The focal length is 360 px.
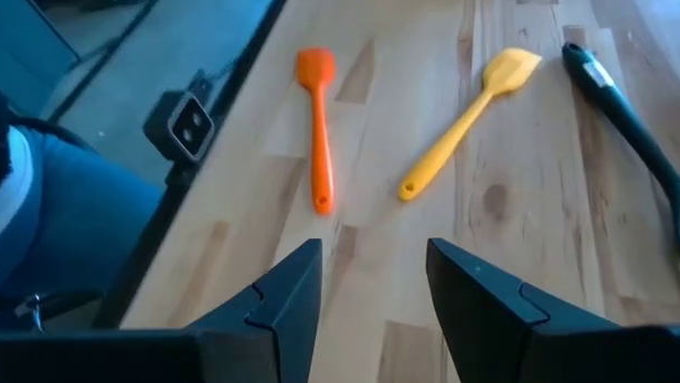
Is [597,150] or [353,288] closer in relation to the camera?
[353,288]

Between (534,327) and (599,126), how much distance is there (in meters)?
0.307

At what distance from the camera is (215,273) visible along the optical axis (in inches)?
10.40

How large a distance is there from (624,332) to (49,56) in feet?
7.886

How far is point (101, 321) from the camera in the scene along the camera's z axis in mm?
256

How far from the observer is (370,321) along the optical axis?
232 millimetres

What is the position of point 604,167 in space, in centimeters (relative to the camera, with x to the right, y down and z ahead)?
(20.5, -1.9, 26.9)

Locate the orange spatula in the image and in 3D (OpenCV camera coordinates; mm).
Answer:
(318, 121), at (-19, -63, 324)

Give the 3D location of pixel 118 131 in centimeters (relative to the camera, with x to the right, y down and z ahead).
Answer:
(-97.8, -26.3, 157.2)

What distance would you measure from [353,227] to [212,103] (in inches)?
7.77

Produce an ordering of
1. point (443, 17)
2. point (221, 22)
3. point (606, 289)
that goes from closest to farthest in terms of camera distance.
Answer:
point (606, 289)
point (443, 17)
point (221, 22)

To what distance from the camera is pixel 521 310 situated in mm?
62

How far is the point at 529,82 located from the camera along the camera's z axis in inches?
12.81

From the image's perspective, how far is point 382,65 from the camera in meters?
0.363

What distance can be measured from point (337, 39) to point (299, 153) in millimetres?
163

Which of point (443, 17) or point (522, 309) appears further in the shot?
point (443, 17)

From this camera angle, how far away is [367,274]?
24.9 cm

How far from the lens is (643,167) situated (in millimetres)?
265
